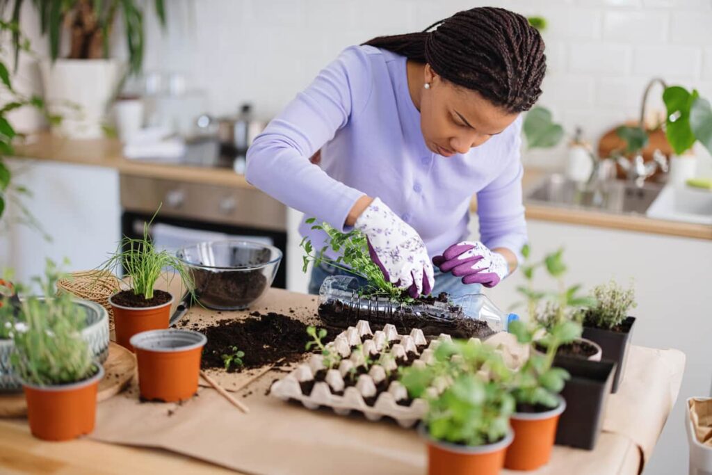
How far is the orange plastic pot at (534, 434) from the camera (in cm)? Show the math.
Edge pixels: (560, 397), (538, 469)
Physical size: about 9.7 cm
Apparent size = sqrt((560 - 538)^2 + (469 - 397)^2) = 75 px
Focal length: about 770 px
Depth = focal length * physical size / apparent size = 770 * 9.7 / 75 = 99.6 cm
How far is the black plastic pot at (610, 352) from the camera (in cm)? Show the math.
Edge pixels: (630, 316), (612, 393)
Physical size: about 12.5 cm
Apparent size = sqrt((630 - 612)^2 + (393 - 316)^2) = 79 px
Depth = focal length * physical size / apparent size = 770 * 12.5 / 79 = 121.8 cm
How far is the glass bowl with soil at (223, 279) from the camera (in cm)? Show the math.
Edge pixels: (177, 254), (282, 255)
Physical size: about 20.9 cm
Apparent size = sqrt((282 - 177)^2 + (255 - 254)^2) = 105 px
Depth = focal length * physical size / apparent size = 770 * 20.9 / 105 = 153.3 cm
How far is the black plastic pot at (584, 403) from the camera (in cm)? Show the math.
Edge pixels: (584, 359), (584, 449)
Physical size: about 12.3 cm
Apparent size = 449 - 359 = 90 px
Depth = focal length * physical size / apparent size = 770 * 12.3 / 90 = 105.2 cm
